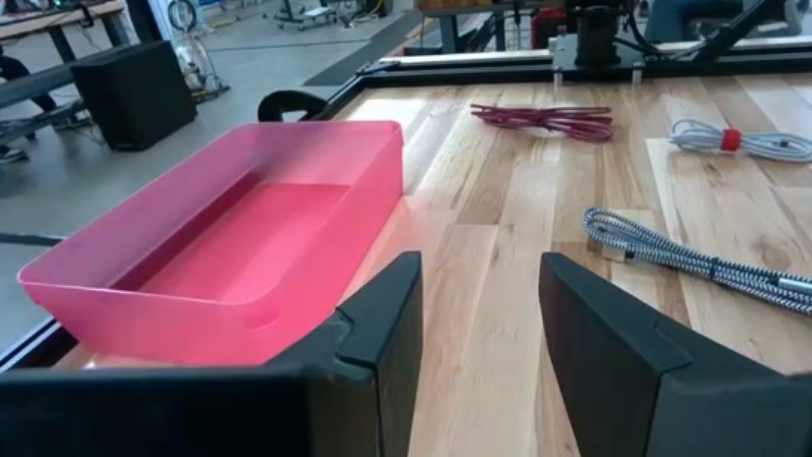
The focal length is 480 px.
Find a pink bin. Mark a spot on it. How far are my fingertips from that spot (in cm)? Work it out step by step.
Where the fingertips would meet: at (494, 277), depth ~ 11.0 cm
Pink bin: at (225, 243), depth ~ 41.9 cm
Forward = object depth - fingertip depth = 41.9 - 11.0 = 30.9 cm
Right of the fingertips ~ -20.6 cm
Down from the fingertips ~ 2.4 cm
Total distance = sqrt(forward**2 + right**2 + down**2) = sqrt(30.9**2 + (-20.6)**2 + 2.4**2) = 37.2 cm
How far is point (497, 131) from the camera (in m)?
0.563
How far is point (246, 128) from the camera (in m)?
0.493
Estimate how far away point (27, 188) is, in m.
2.730
